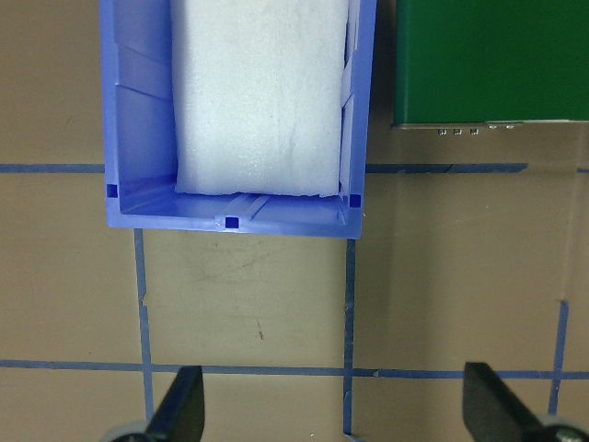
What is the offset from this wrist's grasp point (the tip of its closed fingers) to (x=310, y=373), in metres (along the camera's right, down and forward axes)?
(0.004, 0.120, 0.343)

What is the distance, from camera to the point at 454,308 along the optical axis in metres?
0.482

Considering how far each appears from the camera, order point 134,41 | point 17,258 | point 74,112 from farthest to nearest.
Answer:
1. point 17,258
2. point 74,112
3. point 134,41

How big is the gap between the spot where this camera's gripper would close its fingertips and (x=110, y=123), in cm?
26.3

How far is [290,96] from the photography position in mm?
416

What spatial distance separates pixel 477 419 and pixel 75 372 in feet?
1.698

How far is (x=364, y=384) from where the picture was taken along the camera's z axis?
0.503 meters

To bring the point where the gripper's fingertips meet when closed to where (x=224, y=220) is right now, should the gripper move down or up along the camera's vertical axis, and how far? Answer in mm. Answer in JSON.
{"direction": "up", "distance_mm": 59}

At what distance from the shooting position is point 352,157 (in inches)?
12.58

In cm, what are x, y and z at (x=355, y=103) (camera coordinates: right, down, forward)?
(4.3, -8.7, 31.3)

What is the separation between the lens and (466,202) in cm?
46.0

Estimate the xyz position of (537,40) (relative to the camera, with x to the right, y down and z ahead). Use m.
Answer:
(0.204, -0.156, 0.362)

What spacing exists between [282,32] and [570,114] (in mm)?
269

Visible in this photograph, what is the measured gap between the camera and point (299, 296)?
0.487 m

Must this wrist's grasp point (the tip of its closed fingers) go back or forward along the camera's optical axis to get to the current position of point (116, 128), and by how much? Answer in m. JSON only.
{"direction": "forward", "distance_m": 0.168}

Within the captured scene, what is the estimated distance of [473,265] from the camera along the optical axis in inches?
18.59

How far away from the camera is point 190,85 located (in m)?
0.418

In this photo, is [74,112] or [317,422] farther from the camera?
[317,422]

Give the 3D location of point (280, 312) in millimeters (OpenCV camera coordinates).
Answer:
(-19, 104, 492)

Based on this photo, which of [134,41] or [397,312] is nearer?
[134,41]

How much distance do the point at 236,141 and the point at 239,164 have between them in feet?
0.075

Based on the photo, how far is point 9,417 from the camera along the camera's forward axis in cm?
53.3

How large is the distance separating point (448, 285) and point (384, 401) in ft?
0.517

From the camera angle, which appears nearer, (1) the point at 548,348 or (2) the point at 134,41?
(2) the point at 134,41

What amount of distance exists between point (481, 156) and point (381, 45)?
0.156 m

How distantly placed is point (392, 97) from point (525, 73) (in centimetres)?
12.5

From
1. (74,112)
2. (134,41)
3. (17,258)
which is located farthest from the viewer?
(17,258)
